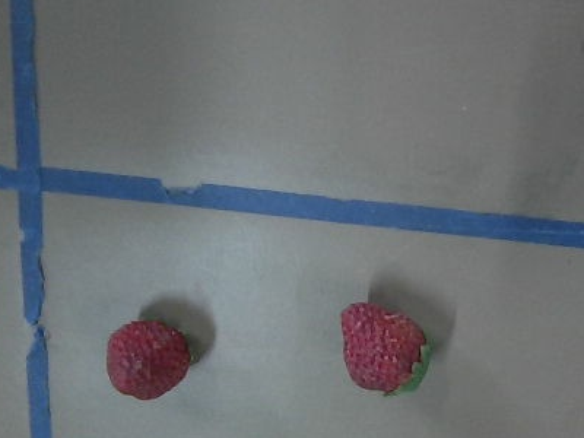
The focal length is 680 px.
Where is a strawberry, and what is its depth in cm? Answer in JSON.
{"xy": [384, 343], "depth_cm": 24.3}
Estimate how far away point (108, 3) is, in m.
0.246
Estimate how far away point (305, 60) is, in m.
0.245
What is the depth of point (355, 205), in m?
0.258
